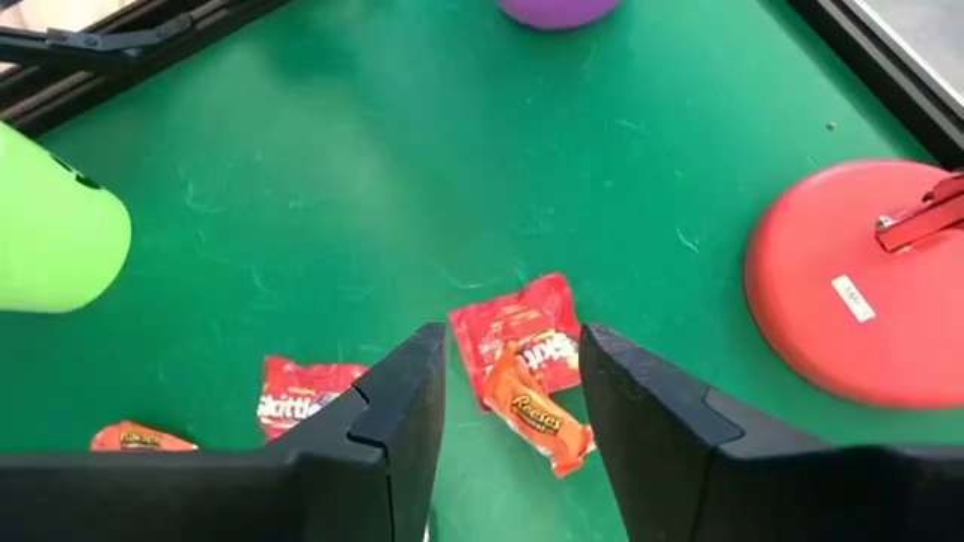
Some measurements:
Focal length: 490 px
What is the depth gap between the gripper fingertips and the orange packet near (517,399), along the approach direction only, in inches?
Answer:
6.0 in.
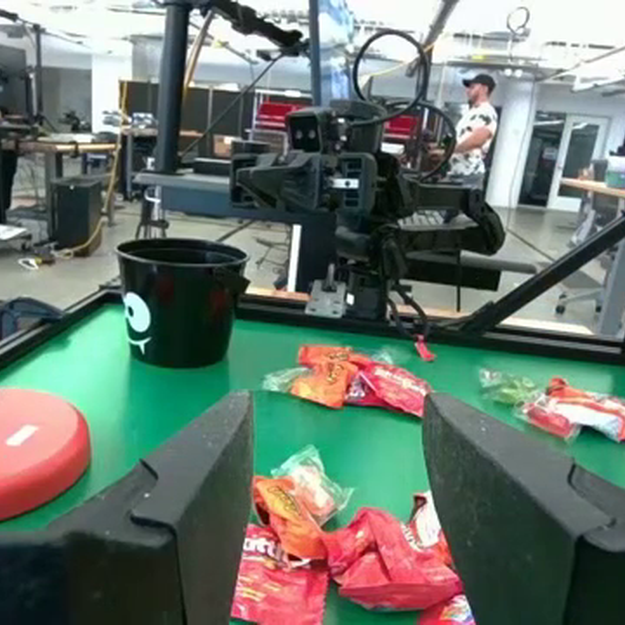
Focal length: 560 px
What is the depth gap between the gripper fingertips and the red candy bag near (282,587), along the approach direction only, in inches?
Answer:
5.7 in.
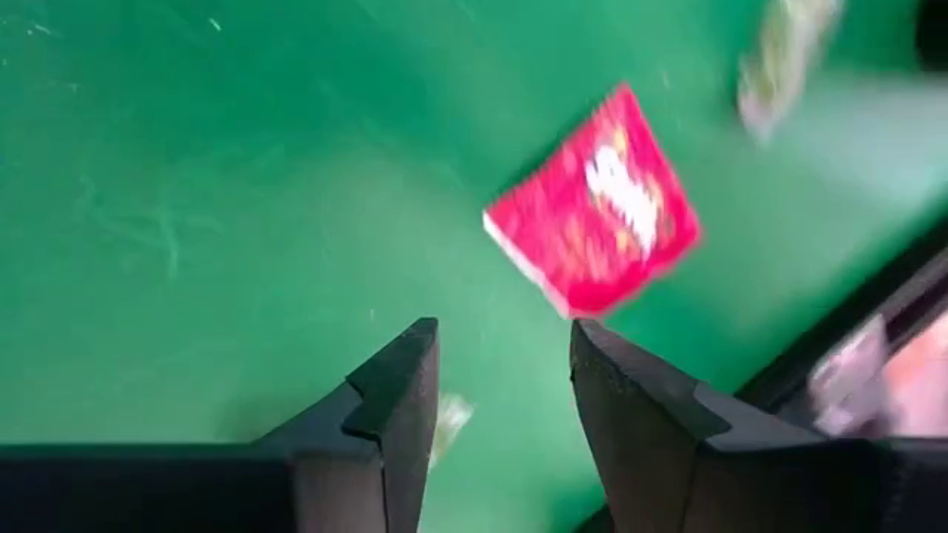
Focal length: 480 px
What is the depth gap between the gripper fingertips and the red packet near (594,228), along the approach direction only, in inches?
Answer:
3.7 in.
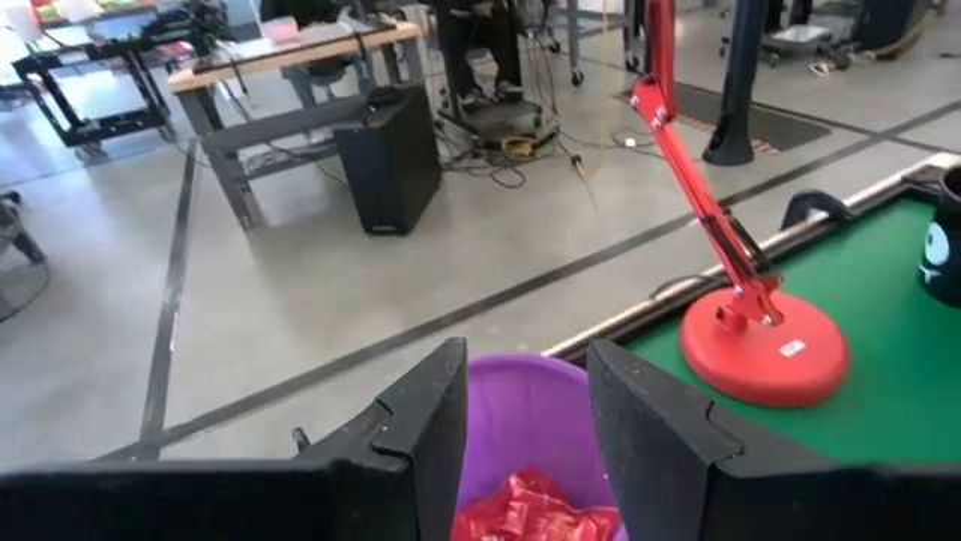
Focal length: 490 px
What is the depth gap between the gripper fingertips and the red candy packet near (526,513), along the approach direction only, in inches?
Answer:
6.4 in.
